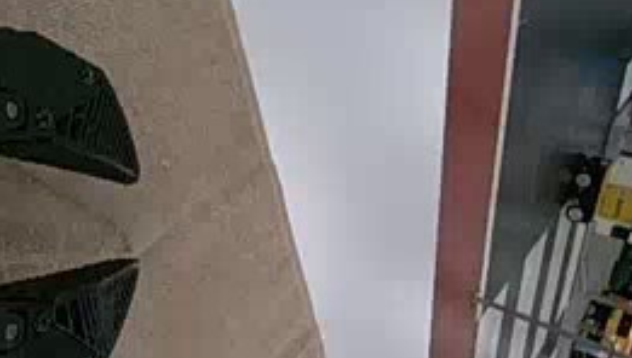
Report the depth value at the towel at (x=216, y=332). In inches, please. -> Its depth is about 14.6 inches.
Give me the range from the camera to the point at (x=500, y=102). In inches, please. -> Estimated at 120.8 inches.
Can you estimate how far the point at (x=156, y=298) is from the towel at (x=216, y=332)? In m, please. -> Straight line: 0.069 metres.
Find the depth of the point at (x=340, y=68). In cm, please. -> I'd estimate 41.2 centimetres.
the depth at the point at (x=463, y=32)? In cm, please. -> 244.9 centimetres, roughly.
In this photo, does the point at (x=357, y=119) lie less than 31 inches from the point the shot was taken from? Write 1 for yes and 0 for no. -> 1
